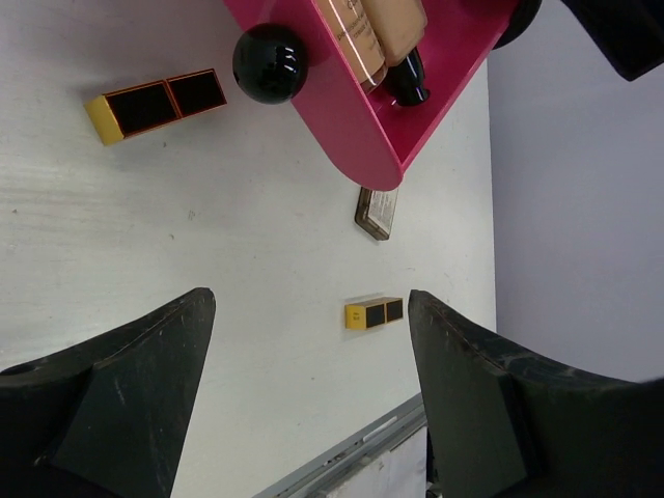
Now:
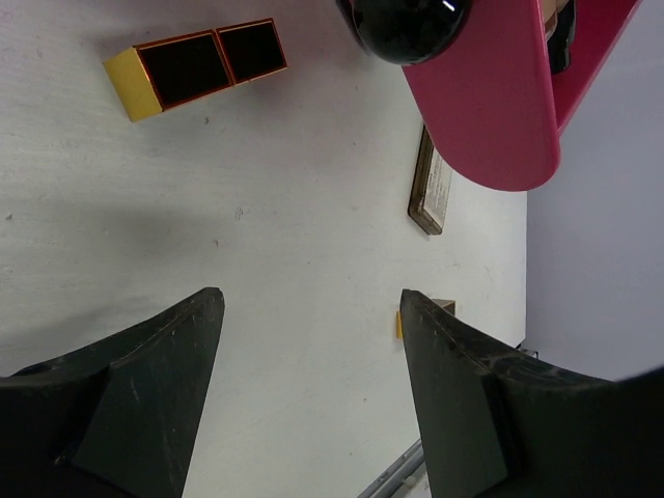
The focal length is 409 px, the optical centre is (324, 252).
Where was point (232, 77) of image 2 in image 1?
[180, 112]
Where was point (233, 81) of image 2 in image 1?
[181, 115]
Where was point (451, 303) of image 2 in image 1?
[398, 300]
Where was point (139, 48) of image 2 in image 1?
[107, 95]
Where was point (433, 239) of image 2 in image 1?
[382, 244]
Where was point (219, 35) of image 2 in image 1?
[169, 83]
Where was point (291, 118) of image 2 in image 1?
[237, 142]
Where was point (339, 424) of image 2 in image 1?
[286, 396]
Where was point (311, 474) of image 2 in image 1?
[259, 435]
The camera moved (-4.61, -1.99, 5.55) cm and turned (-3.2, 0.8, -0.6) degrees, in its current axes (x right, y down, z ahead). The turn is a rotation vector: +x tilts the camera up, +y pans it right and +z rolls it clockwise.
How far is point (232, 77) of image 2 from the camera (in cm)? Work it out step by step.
Same point in image 1: (180, 112)
Lens distortion: small
With the camera's turn undone = (180, 112) rotated by (3.2, -0.8, 0.6) degrees = (172, 84)
Parallax in x = 172 − 232 = -60 px
Pixels from centre = 172 − 324 = -152 px
Depth = (focal length × move right − pixels from centre × move ahead) / parallax = (409 × (-4.61) − (-152) × 5.55) / (-60) = (-1885.49 − (-843.6)) / (-60) = -1041.89 / (-60) = 17.4 cm
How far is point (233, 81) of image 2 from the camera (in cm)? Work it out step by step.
Same point in image 1: (181, 115)
Lens distortion: small
With the camera's turn undone = (181, 115) rotated by (3.2, -0.8, 0.6) degrees = (173, 87)
Parallax in x = 173 − 233 = -60 px
Pixels from centre = 173 − 324 = -151 px
Depth = (focal length × move right − pixels from centre × move ahead) / parallax = (409 × (-4.61) − (-151) × 5.55) / (-60) = (-1885.49 − (-838.05)) / (-60) = -1047.44 / (-60) = 17.5 cm
